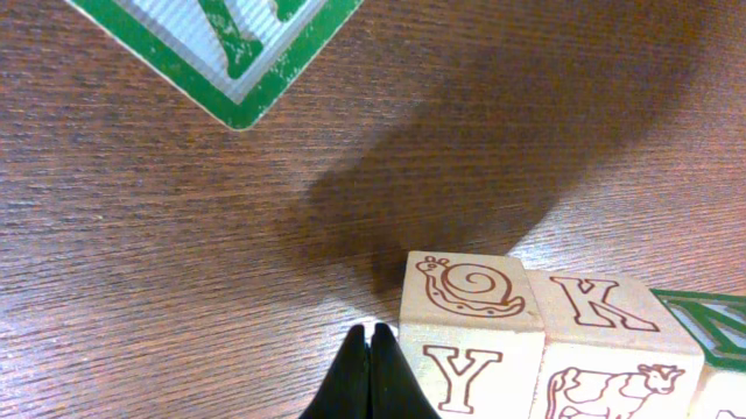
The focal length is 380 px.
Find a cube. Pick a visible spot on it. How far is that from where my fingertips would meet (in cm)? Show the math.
Where the fingertips would meet: pixel (370, 344), depth: about 9.5 cm
Cube: pixel (470, 319), depth: about 8.2 cm
Ahead = object depth - fingertip depth = 8.2 - 9.5 = -1.3 cm
Right of the fingertips: about 2.2 cm
Down from the fingertips: about -1.0 cm
Straight-line distance = sqrt(ahead^2 + right^2 + down^2) = sqrt((-1.3)^2 + 2.2^2 + (-1.0)^2) = 2.7 cm
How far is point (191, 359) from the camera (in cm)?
9.7
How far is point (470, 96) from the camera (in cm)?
10.1
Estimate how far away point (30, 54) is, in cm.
6.6
